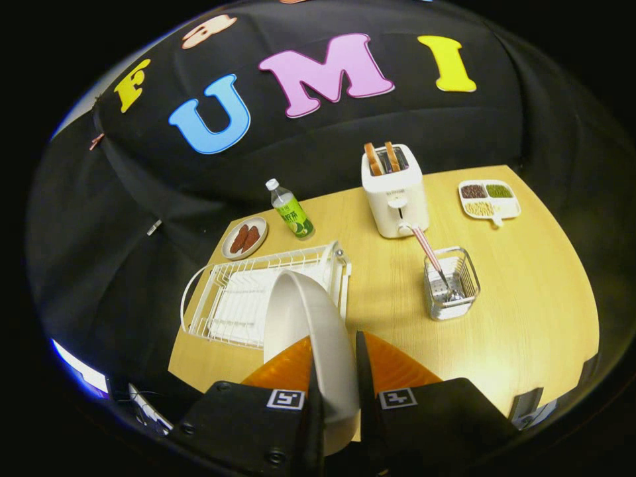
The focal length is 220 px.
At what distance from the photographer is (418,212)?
1.331 ft

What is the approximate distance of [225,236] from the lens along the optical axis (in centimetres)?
87.0

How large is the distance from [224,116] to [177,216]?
0.676m

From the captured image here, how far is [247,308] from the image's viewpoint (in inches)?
19.84

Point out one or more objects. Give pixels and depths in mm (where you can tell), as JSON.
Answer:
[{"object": "dish rack", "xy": [232, 298], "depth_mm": 558}, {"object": "white plate", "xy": [311, 331]}, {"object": "spoon", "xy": [434, 258], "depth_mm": 293}, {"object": "basket", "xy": [455, 281], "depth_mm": 324}]

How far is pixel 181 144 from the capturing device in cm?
66.4

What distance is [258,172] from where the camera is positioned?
0.766 meters

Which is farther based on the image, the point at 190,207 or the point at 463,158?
the point at 190,207

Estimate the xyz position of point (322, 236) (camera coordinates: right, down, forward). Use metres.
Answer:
(0.013, -0.007, 0.600)

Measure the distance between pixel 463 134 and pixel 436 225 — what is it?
0.450 m

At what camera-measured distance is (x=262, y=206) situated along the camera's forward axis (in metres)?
0.900

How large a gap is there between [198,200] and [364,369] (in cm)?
108.7

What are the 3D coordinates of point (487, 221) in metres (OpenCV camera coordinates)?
(0.389, -0.051, 0.388)

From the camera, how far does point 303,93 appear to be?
20.21 inches

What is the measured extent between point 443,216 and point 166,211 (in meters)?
1.223

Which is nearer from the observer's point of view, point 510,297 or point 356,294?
point 510,297

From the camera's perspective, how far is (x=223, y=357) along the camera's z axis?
1.407 feet
